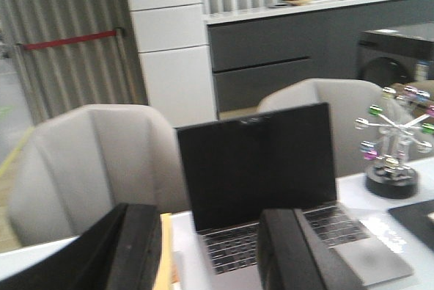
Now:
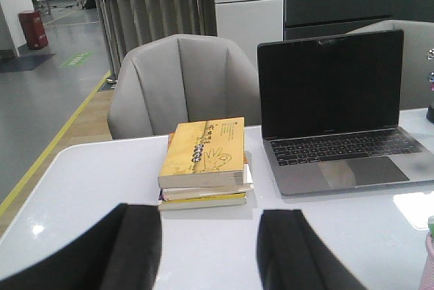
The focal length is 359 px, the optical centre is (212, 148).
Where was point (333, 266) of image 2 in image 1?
on the gripper
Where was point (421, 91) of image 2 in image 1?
[352, 150]
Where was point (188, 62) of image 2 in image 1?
[106, 136]
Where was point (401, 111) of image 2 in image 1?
[337, 181]
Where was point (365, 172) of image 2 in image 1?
hidden
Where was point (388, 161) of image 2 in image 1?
[335, 254]
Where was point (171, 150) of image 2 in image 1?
hidden
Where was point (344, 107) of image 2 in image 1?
[280, 188]
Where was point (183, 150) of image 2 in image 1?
hidden
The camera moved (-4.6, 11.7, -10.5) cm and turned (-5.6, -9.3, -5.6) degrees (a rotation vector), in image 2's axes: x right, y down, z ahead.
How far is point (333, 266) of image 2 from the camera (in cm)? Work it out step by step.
Same point in image 1: it moves with the camera, so can't triangulate
Depth ≈ 8.5 cm
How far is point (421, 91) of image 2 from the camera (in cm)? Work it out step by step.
Same point in image 1: (352, 150)
Lens distortion: small
Without the rotation = (352, 150) rotated by (5.6, 9.3, 5.6) degrees = (426, 131)
Disparity in y = 131 − 91 = 40 px
Pixels from centre = 131 − 148 = -17 px
Depth = (focal length × move down − pixels from centre × move ahead) ÷ disparity = (359 × 11.7 − (-17) × (-10.5)) ÷ 40 = (4200.3 − 178.5) ÷ 40 = 4021.8 ÷ 40 = 100.5 cm
